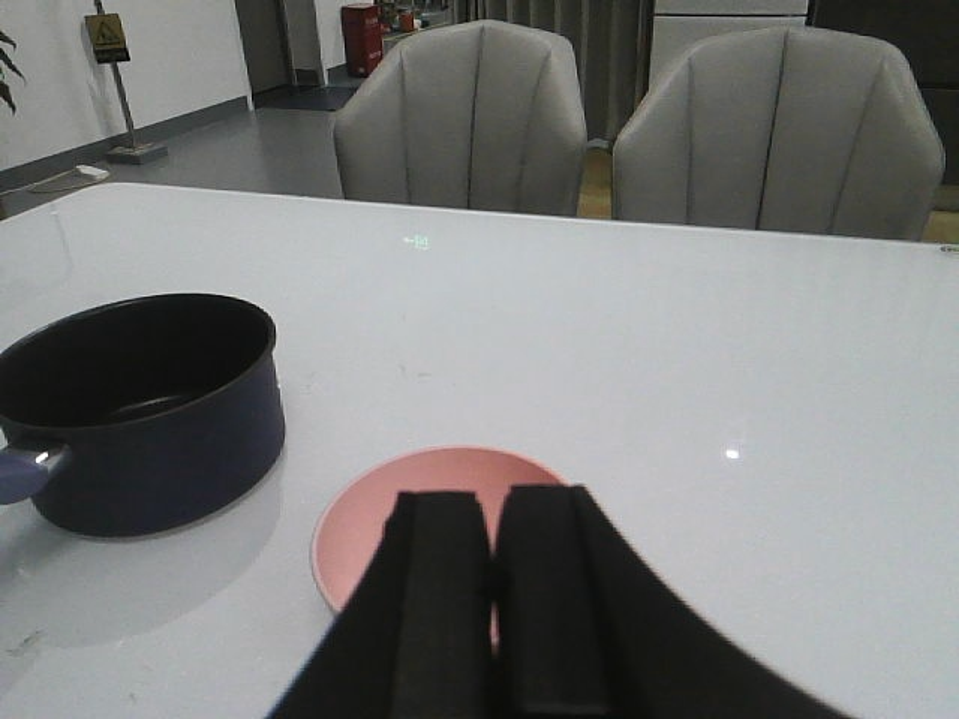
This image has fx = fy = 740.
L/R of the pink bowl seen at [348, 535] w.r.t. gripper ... Left
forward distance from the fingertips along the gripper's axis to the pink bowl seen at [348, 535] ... 21.6 cm
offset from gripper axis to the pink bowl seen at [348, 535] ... Left: 6.9 cm / down: 15.1 cm
